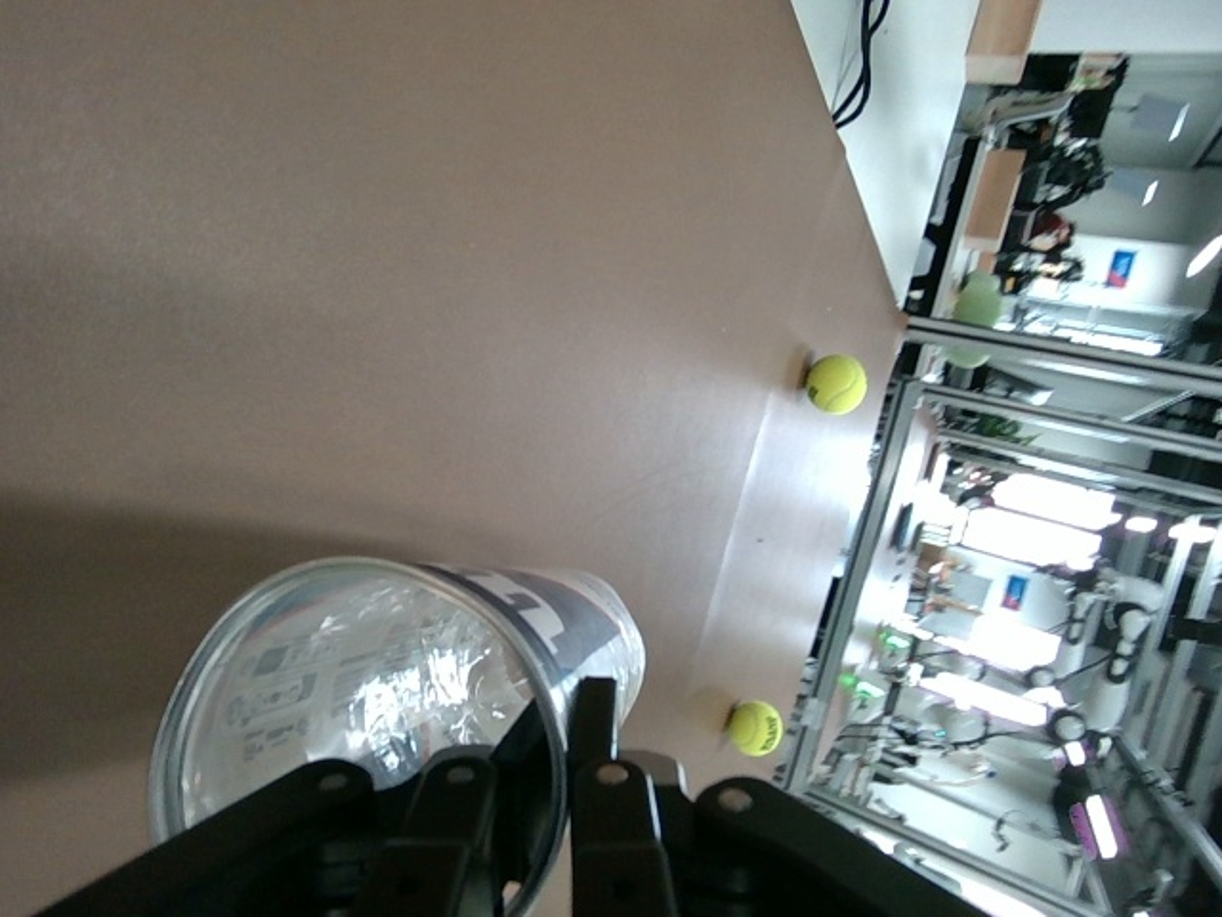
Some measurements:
The breadth of the tennis ball at (837, 377) is about 6.6 centimetres.
The camera is separated from the tennis ball at (837, 377) by 83.8 centimetres.
